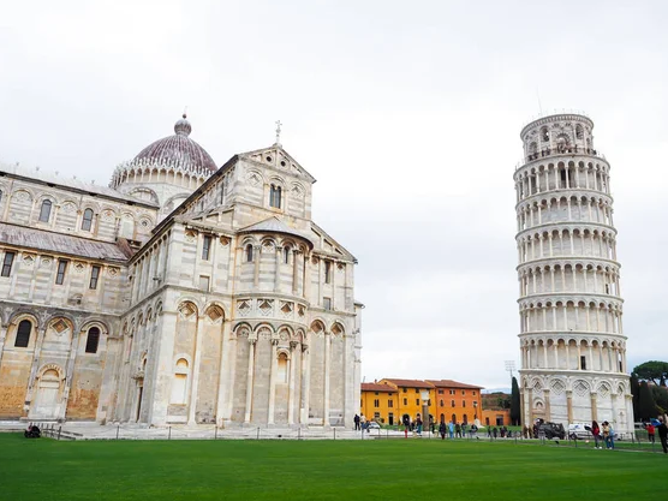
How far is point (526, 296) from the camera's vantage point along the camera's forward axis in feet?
184

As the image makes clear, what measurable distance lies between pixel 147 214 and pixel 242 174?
17.8 meters

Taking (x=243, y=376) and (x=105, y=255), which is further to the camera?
(x=105, y=255)

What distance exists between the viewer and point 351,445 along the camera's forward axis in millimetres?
22232

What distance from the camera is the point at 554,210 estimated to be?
55.9 meters

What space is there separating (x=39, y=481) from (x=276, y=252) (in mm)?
22080

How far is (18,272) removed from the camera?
115 ft

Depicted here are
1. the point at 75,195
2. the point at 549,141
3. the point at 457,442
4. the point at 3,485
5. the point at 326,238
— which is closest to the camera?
the point at 3,485

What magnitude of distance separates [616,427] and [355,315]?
3178cm

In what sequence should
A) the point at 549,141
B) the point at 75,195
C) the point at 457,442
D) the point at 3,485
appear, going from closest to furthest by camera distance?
the point at 3,485 → the point at 457,442 → the point at 75,195 → the point at 549,141

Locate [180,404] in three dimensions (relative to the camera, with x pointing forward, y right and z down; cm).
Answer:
(2790, -832, 834)

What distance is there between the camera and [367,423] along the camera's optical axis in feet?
132

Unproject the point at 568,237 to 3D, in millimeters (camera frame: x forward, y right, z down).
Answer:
(54173, 24641, -1392)

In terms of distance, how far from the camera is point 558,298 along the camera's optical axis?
2078 inches

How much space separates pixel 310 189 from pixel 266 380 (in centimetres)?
1408

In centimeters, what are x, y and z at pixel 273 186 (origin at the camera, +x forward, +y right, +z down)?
(3487, -413, -433)

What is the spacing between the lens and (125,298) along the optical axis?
3807 cm

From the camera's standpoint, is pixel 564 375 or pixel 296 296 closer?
pixel 296 296

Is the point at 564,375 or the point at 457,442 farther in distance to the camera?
the point at 564,375

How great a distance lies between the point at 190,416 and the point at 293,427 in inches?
225

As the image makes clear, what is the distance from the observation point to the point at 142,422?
2796 cm

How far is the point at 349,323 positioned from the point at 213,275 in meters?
9.90

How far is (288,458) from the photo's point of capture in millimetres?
15386
